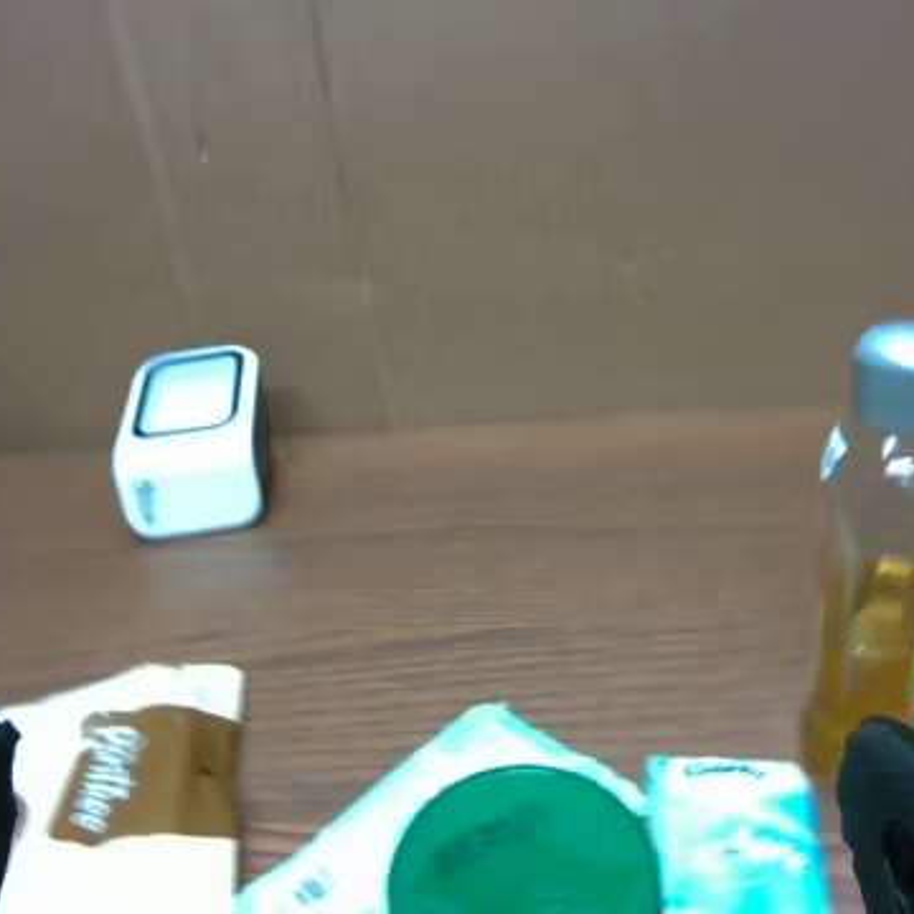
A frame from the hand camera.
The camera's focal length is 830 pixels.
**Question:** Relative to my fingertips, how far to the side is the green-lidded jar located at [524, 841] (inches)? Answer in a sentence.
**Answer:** To line the gripper up with the green-lidded jar located at [524, 841], it needs to move 0.7 inches to the right.

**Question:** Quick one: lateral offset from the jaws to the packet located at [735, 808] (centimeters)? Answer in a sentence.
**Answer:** The lateral move that lines the hand up with the packet located at [735, 808] is 9.2 centimeters to the right.

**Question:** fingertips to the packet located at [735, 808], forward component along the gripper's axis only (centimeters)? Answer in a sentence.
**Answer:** The gripper's remaining advance to be level with the packet located at [735, 808] is 12.2 centimeters.

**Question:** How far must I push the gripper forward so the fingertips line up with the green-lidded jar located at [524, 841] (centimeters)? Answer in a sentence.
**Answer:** Only counting the approach direction, the green-lidded jar located at [524, 841] is forward of the fingertip plane by 6.5 centimeters.

